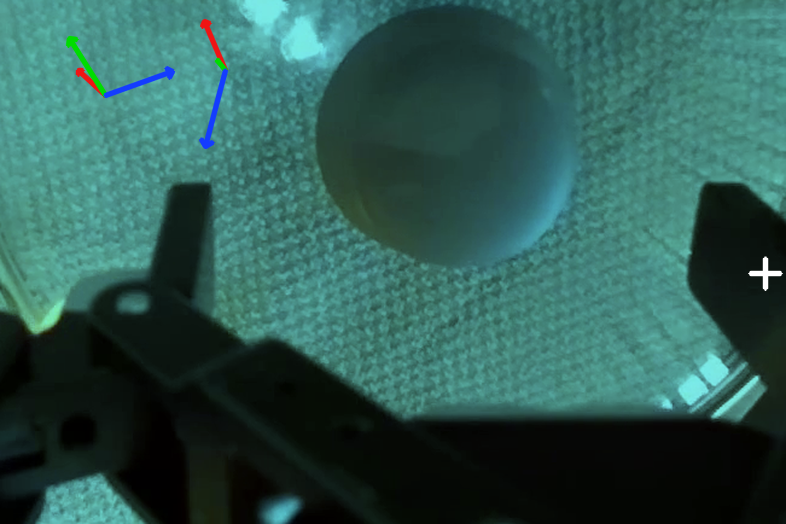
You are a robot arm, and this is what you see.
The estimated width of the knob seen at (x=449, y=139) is 59 millimeters.
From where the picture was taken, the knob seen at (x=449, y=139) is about 195 millimeters away.
